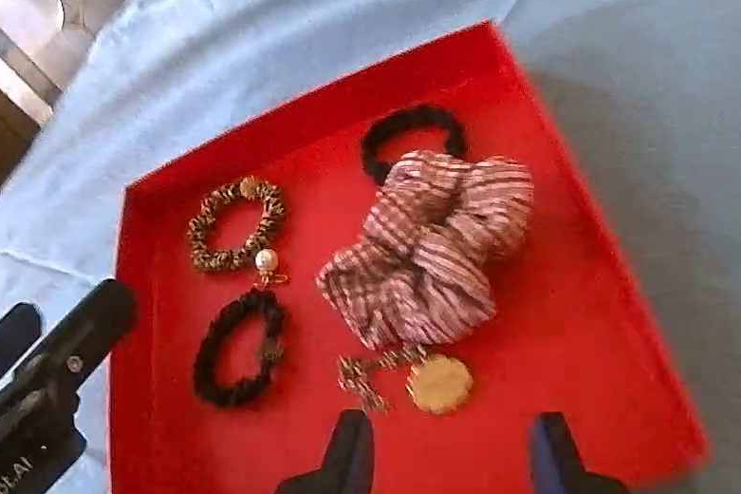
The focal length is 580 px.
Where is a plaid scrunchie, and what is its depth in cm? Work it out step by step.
Location: (430, 247)
Opposite edges: (368, 347), (502, 157)
Size in the image = sqrt((502 - 368)**2 + (347 - 157)**2) = 232 px
Actual size ~ 9.8 cm
Distance from the camera = focal length * actual size / size in the image = 580 * 9.8 / 232 = 24.5 cm
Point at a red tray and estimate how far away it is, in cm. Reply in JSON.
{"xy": [232, 475], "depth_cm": 24.0}
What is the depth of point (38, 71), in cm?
73.9
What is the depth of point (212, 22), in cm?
41.7
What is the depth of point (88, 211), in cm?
36.8
